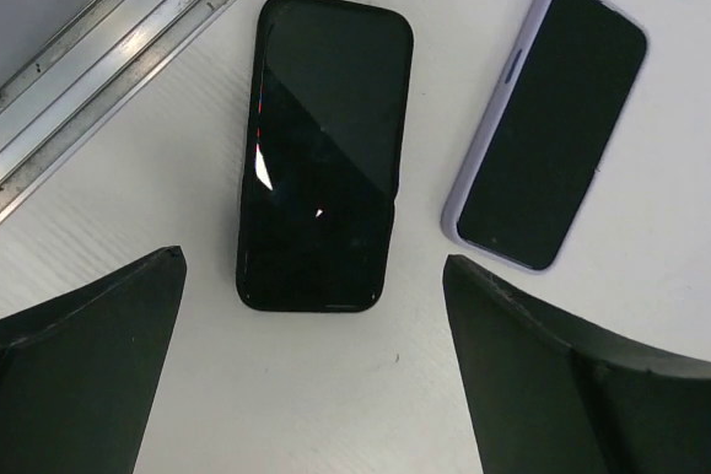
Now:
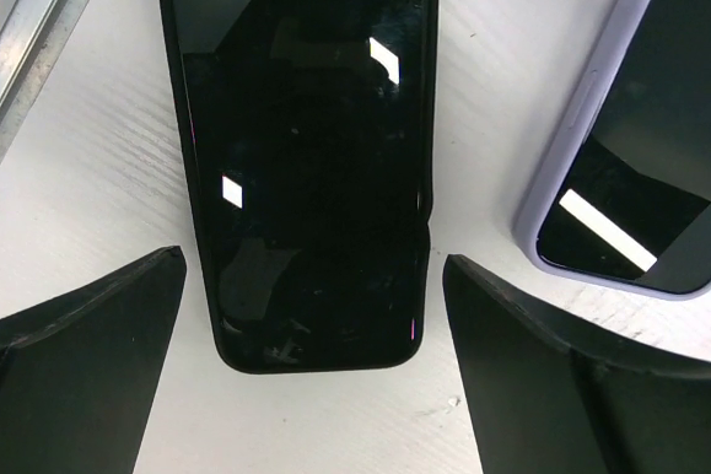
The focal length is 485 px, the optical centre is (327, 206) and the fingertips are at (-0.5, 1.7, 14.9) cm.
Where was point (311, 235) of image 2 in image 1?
[318, 205]
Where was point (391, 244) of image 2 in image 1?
[370, 214]
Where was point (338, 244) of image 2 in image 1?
[336, 212]
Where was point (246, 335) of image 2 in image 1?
[260, 278]
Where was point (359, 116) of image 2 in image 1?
[361, 128]
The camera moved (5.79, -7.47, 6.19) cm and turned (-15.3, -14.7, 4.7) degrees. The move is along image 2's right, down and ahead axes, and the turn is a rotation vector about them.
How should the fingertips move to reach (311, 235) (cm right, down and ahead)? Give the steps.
Match in image 1: (318, 205)
Lens distortion: small
Without the rotation = (318, 205) rotated by (15.3, 14.7, -4.7) degrees = (442, 65)
Disparity in y = 65 − 235 = -170 px
Pixels from centre = 65 − 206 = -141 px
Depth = (focal length × move down − pixels from centre × move ahead) ÷ disparity = (485 × (-7.47) − (-141) × 6.19) ÷ (-170) = (-3622.95 − (-872.79)) ÷ (-170) = -2750.16 ÷ (-170) = 16.2 cm
Right of the camera = (x − centre x) × depth ÷ focal length = (311 − 327) × 16.2 ÷ 485 = -0.5 cm
Down from the camera = (y − centre y) × depth ÷ focal length = (235 − 206) × 16.2 ÷ 485 = 1.0 cm
From the fingertips = (right, down, depth) − fingertips = (-0.5, 1.0, 16.2) − (-0.5, 1.7, 14.9) = (0.0, -0.7, 1.3) cm
Between the fingers? maybe
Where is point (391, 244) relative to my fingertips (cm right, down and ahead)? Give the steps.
Match in image 1: (370, 214)
Lens distortion: small
Without the rotation = (370, 214) rotated by (15.3, 14.7, -4.7) degrees = (501, 68)
Disparity in y = 68 − 244 = -176 px
Pixels from centre = 68 − 206 = -138 px
Depth = (focal length × move down − pixels from centre × move ahead) ÷ disparity = (485 × (-7.47) − (-138) × 6.19) ÷ (-176) = (-3622.95 − (-854.22)) ÷ (-176) = -2768.73 ÷ (-176) = 15.7 cm
Right of the camera = (x − centre x) × depth ÷ focal length = (391 − 327) × 15.7 ÷ 485 = 2.1 cm
Down from the camera = (y − centre y) × depth ÷ focal length = (244 − 206) × 15.7 ÷ 485 = 1.2 cm
From the fingertips = (right, down, depth) − fingertips = (2.1, 1.2, 15.7) − (-0.5, 1.7, 14.9) = (2.6, -0.5, 0.8) cm
Between the fingers? maybe
